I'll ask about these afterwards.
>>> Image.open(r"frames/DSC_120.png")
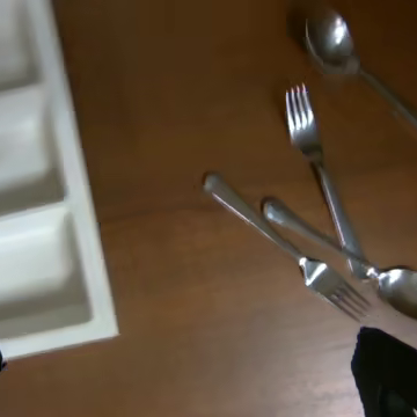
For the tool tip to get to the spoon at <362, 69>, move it 18.5 centimeters to the right, 4.2 centimeters up and 32.0 centimeters forward.
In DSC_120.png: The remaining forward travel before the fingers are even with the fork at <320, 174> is 27.2 centimeters.
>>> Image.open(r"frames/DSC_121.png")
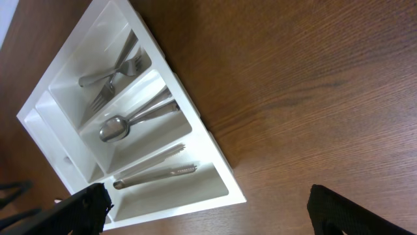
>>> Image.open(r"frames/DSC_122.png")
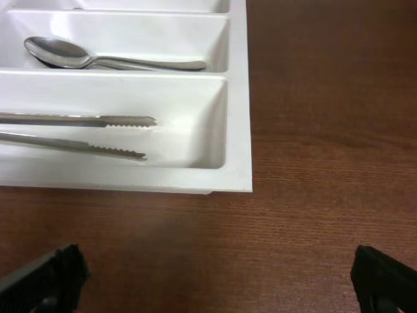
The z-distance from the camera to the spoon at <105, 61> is 31.2 centimeters.
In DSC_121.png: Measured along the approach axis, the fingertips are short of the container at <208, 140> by 16.6 centimeters.
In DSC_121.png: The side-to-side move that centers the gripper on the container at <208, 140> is 0.1 centimeters to the right.
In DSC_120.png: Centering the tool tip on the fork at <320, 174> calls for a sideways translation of 14.2 centimeters to the right.
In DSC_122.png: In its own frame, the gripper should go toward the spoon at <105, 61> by 12.4 centimeters to the left and 3.7 centimeters up.
